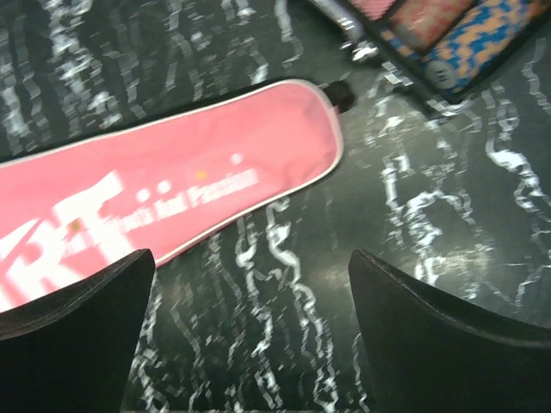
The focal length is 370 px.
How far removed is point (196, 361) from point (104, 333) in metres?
0.359

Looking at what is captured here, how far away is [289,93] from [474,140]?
171 millimetres

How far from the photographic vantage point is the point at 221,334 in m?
0.415

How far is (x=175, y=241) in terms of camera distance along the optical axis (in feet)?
1.218

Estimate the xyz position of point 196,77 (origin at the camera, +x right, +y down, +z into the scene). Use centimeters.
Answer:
(-8.4, -13.6, 39.1)

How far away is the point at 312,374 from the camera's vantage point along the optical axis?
39.7 centimetres

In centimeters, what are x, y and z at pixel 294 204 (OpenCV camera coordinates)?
(1.9, -0.2, 38.2)

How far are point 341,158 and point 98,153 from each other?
247mm

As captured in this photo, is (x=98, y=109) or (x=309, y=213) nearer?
(x=309, y=213)

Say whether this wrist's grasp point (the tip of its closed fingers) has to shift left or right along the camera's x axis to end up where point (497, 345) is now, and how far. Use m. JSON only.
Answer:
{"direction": "right", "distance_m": 0.046}

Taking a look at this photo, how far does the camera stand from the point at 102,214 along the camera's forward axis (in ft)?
1.221

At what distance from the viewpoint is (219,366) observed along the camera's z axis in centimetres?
42.0

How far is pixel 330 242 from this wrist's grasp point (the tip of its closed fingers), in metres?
0.239

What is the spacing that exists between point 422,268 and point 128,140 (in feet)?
1.036

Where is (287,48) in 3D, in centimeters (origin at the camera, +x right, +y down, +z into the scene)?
(1.1, -15.5, 36.8)

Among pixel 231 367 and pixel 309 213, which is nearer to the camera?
pixel 309 213

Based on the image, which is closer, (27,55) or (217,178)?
(217,178)

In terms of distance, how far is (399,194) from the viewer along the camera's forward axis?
0.359 meters

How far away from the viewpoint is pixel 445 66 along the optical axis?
30.7 centimetres

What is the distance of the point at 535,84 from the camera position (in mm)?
327

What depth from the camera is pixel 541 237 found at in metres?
0.337

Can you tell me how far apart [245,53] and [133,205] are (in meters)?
0.191

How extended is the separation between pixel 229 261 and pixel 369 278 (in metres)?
0.288

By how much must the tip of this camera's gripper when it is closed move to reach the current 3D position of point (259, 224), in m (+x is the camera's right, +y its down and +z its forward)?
(-0.007, -0.002, 0.244)

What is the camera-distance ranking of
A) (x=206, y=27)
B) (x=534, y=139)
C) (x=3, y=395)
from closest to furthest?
1. (x=3, y=395)
2. (x=534, y=139)
3. (x=206, y=27)

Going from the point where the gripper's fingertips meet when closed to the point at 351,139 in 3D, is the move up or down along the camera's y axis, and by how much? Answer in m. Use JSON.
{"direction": "up", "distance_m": 0.086}

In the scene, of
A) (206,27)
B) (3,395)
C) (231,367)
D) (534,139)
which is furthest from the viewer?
(231,367)
